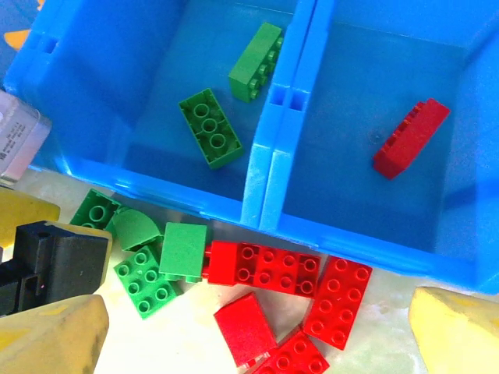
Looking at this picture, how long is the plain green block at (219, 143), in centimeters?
6.7
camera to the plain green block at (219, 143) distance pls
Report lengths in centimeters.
26.1
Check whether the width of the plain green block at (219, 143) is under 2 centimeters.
no
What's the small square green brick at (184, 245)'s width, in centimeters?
3.2
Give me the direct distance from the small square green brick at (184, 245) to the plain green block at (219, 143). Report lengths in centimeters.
9.0
